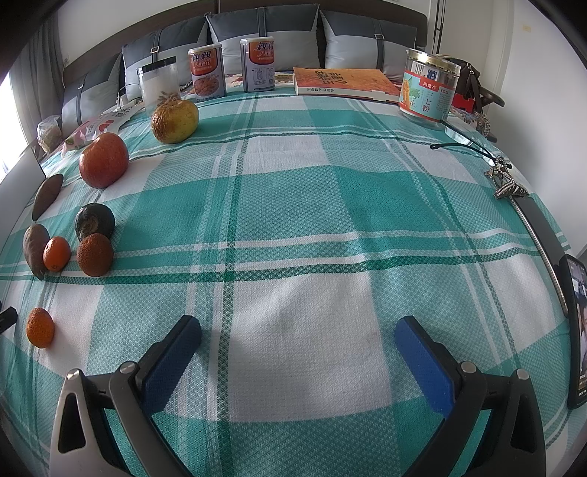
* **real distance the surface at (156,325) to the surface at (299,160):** 173 mm
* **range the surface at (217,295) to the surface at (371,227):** 107 mm
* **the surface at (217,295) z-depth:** 119 mm
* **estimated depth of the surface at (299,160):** 201 mm
